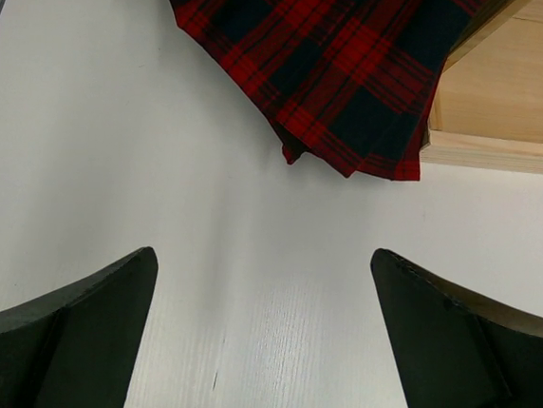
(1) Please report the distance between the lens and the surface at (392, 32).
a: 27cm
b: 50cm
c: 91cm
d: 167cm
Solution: a
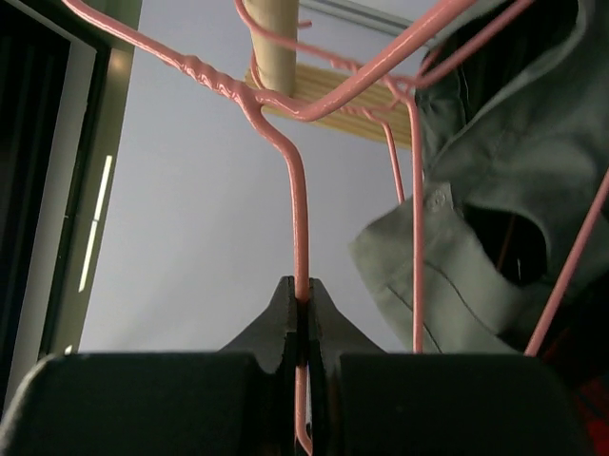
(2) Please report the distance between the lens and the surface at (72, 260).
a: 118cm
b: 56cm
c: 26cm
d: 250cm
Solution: d
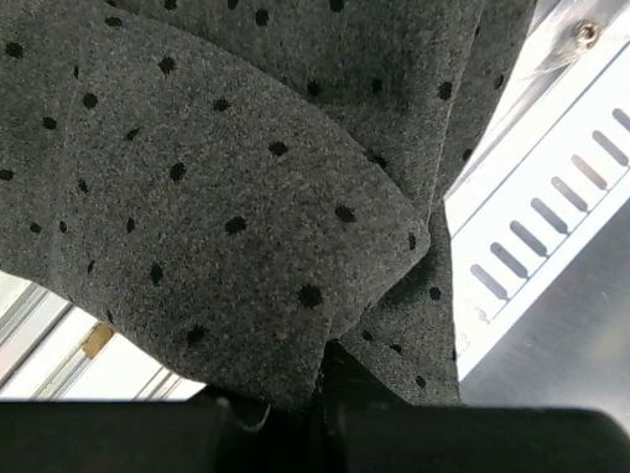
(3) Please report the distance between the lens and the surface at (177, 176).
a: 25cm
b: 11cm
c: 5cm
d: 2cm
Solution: b
